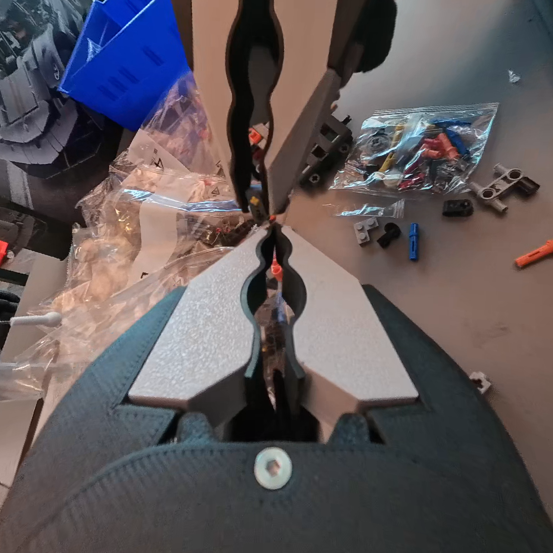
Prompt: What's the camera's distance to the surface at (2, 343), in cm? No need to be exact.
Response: 103 centimetres.

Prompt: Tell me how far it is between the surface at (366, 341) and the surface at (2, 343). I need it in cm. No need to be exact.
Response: 136 centimetres.

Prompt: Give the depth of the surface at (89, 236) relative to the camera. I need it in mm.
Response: 352 millimetres.

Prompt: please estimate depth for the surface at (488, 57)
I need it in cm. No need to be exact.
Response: 20 centimetres.

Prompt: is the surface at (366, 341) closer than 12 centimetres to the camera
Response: Yes.

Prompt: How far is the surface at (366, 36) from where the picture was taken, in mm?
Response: 119 millimetres.

